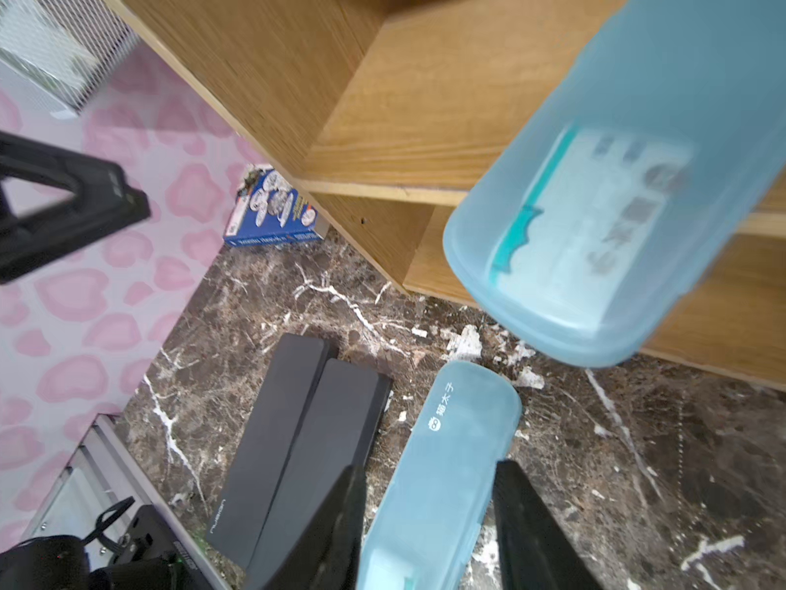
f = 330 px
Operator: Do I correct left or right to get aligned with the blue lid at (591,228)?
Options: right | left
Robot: right
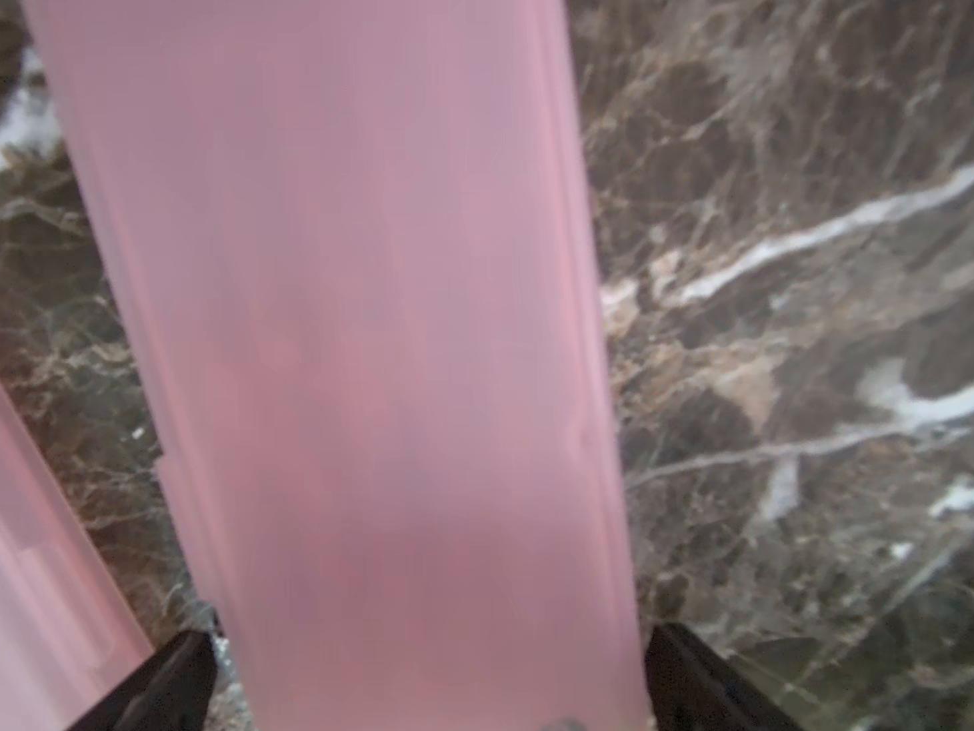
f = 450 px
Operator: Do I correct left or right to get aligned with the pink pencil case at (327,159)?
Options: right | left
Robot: left
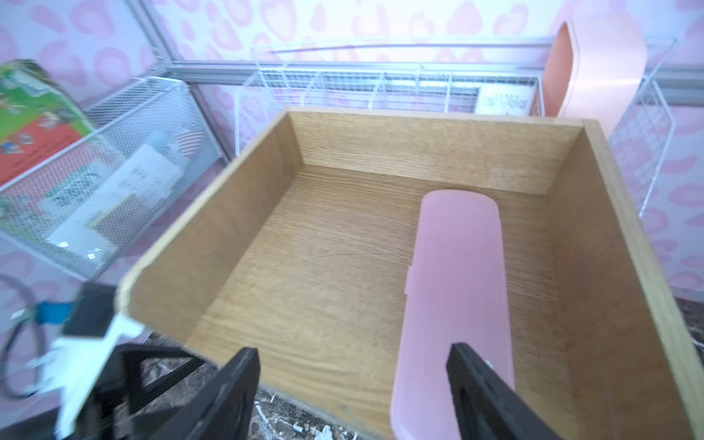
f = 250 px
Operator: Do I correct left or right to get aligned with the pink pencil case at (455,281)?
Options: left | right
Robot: right
